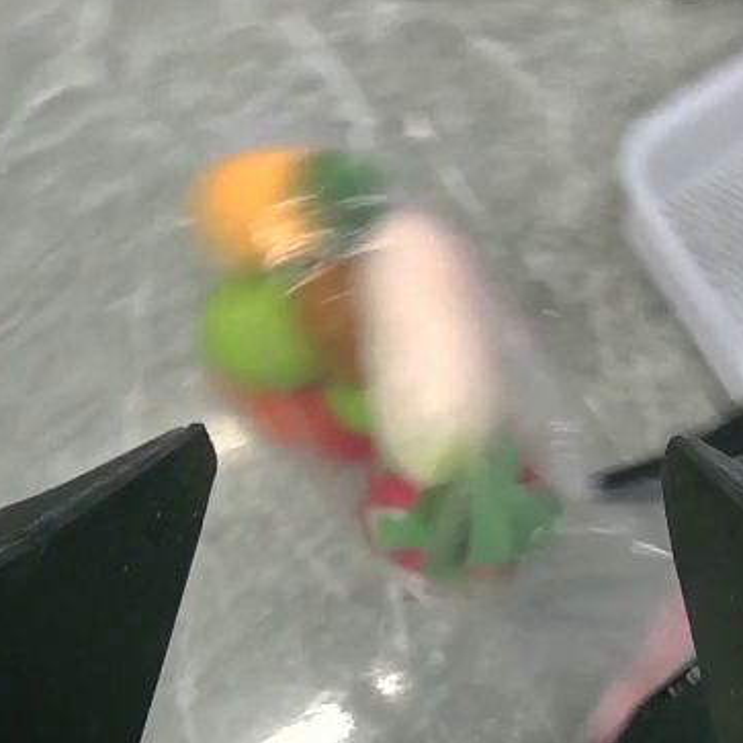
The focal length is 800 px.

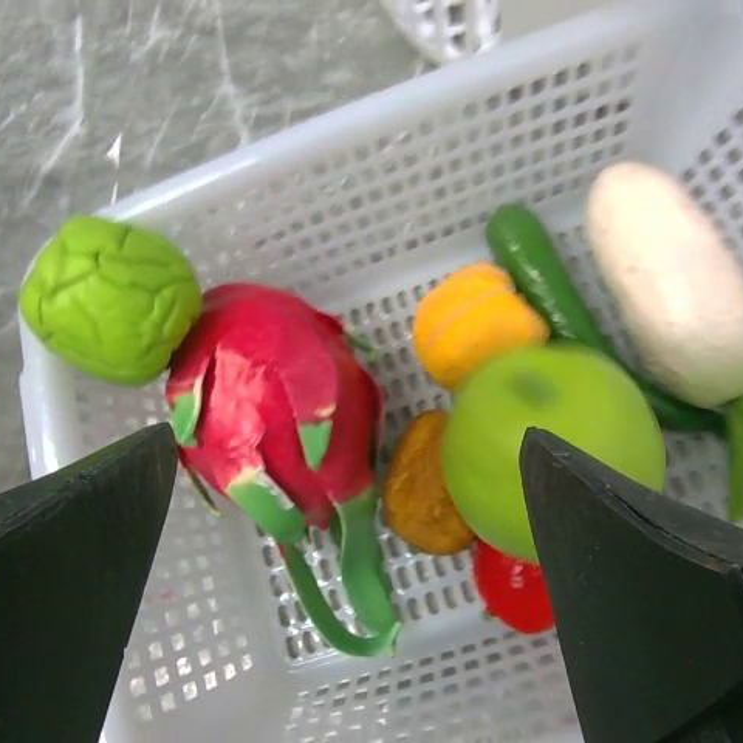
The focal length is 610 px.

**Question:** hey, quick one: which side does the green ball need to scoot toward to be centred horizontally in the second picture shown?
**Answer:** right

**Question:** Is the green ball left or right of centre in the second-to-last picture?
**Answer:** left

